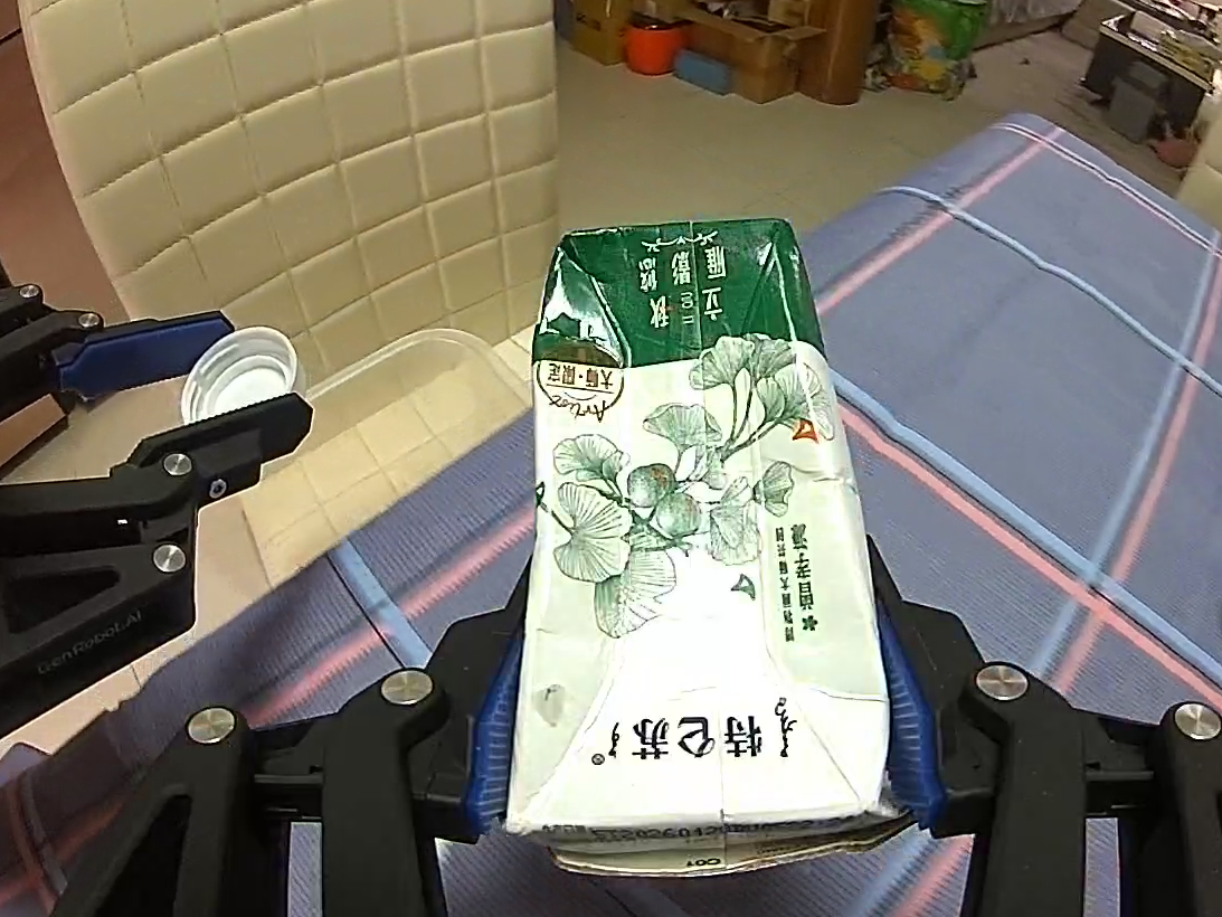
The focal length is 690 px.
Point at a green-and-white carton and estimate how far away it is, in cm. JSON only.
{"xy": [700, 702], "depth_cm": 8.2}
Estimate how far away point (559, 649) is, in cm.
8.6
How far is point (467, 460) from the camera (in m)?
0.222
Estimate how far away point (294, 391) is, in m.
0.164
